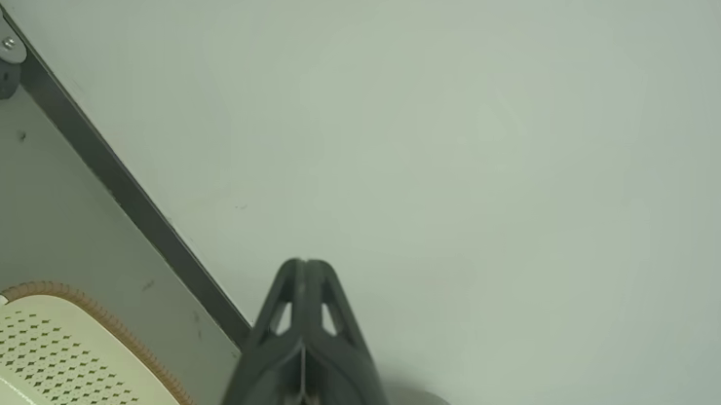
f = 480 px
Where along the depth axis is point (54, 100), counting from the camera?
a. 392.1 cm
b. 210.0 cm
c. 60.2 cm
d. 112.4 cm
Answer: c
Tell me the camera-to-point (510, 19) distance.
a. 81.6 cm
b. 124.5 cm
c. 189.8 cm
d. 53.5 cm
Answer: d
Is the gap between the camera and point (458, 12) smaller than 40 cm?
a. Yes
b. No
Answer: b
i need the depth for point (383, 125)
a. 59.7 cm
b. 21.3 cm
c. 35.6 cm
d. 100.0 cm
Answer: a
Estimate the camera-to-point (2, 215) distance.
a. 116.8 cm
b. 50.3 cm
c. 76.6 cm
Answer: b
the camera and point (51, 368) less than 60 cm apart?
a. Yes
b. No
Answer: a
